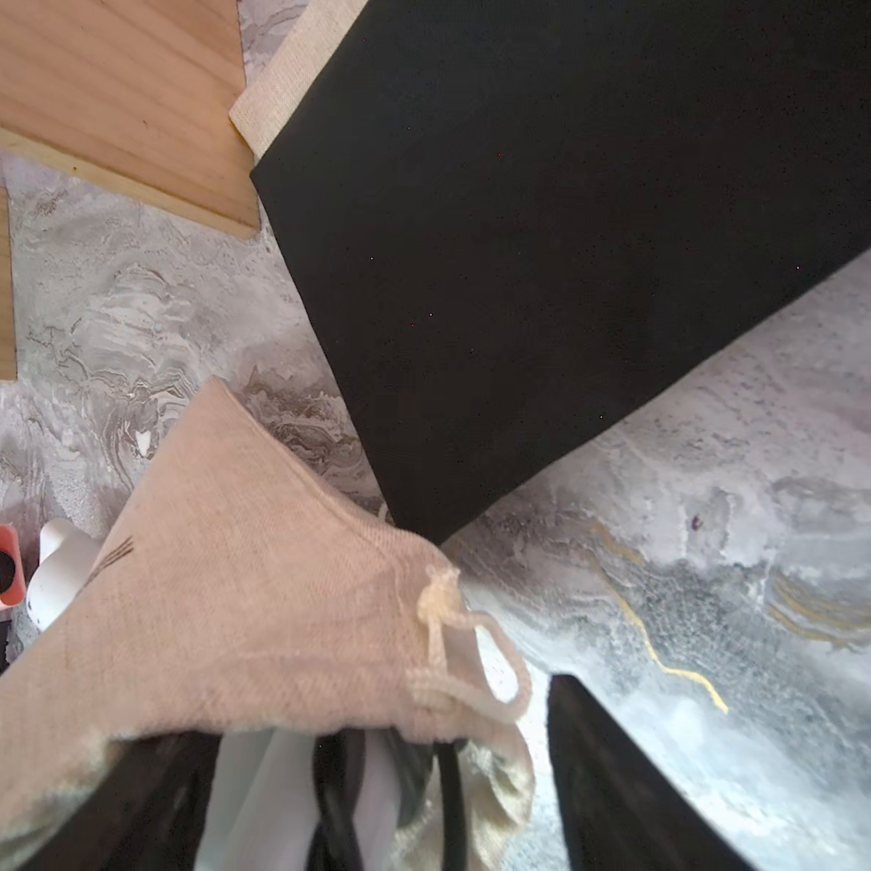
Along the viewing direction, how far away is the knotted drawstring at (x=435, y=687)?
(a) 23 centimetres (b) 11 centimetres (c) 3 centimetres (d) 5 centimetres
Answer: b
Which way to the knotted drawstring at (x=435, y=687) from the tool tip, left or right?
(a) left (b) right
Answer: b
